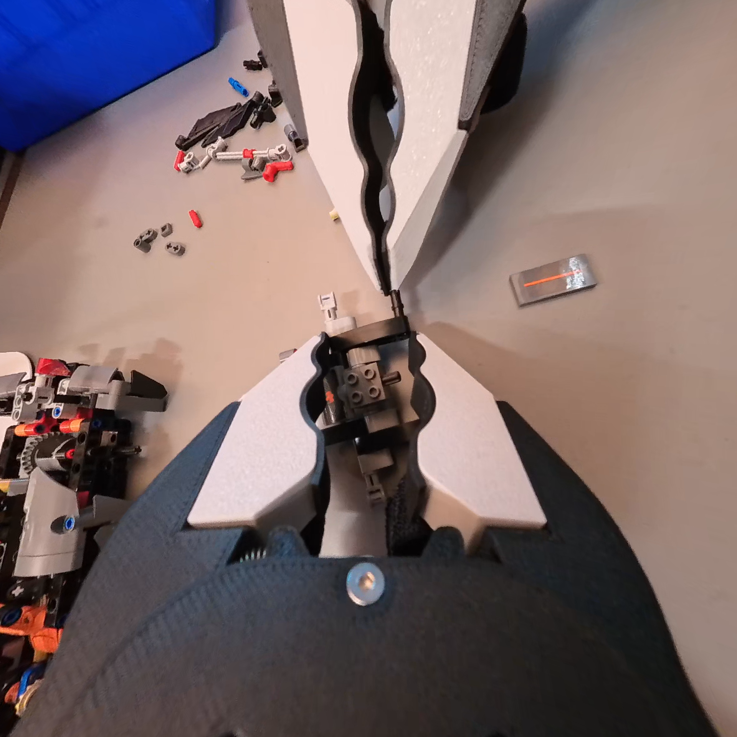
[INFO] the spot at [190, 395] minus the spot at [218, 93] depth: -6.0 centimeters
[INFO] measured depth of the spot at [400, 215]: 11.9 centimeters
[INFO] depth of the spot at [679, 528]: 11.1 centimeters
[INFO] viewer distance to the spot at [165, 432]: 19.1 centimeters
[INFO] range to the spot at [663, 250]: 13.3 centimeters
